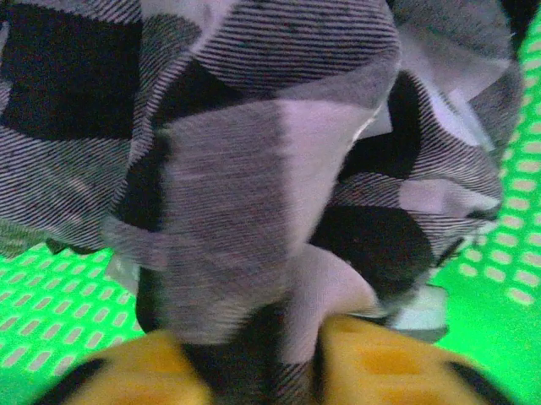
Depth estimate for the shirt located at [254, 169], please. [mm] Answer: 61 mm.
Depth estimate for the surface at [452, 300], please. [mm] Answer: 192 mm.
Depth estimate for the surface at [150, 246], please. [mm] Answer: 70 mm.
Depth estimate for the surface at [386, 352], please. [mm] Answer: 70 mm.
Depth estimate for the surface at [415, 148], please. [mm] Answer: 88 mm.
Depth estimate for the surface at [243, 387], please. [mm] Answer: 62 mm.
